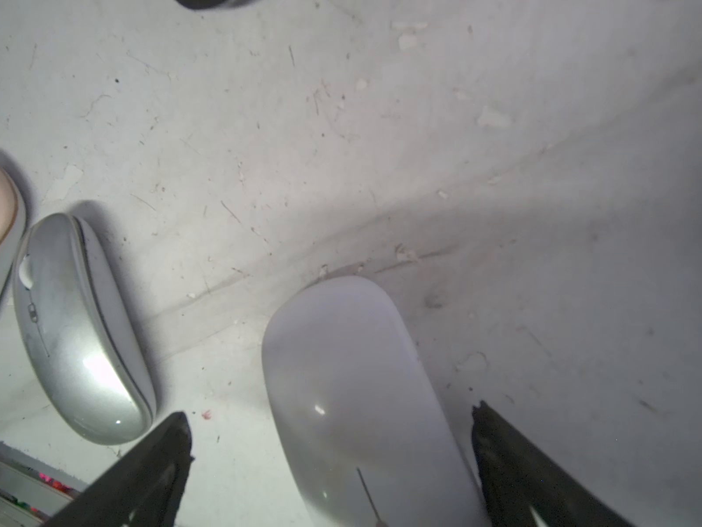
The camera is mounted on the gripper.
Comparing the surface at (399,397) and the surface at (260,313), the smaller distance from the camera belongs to the surface at (399,397).
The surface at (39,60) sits 142 mm from the camera.
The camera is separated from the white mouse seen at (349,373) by 90 mm.
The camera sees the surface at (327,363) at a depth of 92 mm.
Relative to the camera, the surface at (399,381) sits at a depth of 90 mm.
